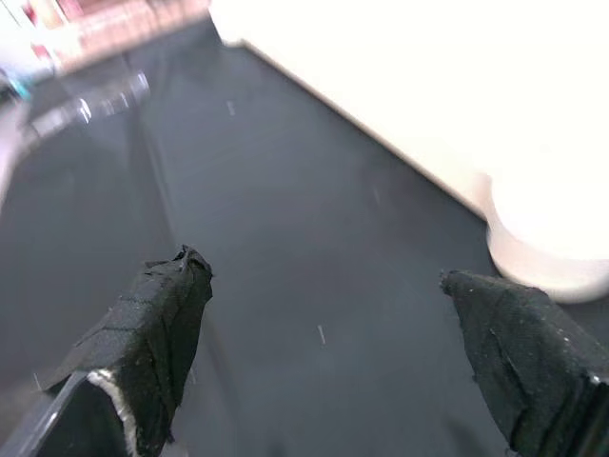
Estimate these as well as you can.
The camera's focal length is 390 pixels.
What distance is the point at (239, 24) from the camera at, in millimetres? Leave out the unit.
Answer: 432
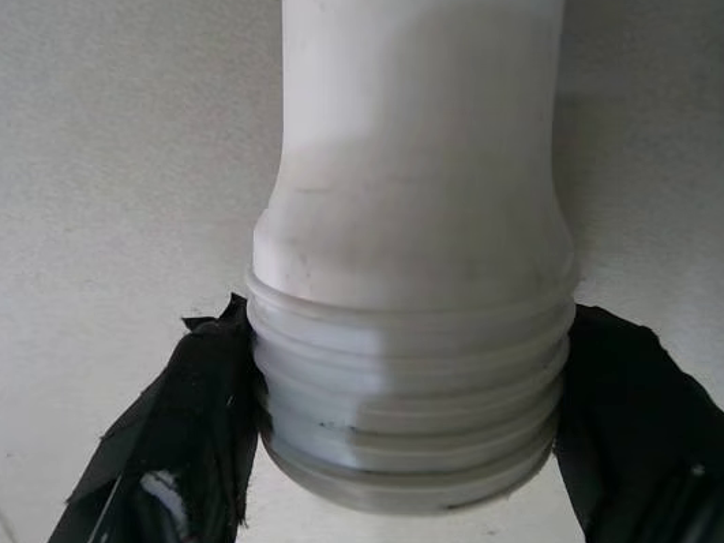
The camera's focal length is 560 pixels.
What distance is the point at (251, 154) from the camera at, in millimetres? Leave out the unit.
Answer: 109
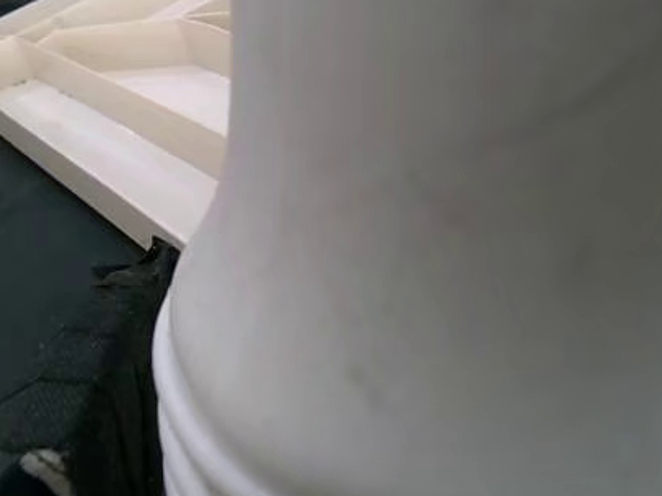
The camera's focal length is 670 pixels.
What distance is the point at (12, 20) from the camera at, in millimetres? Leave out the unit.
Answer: 466
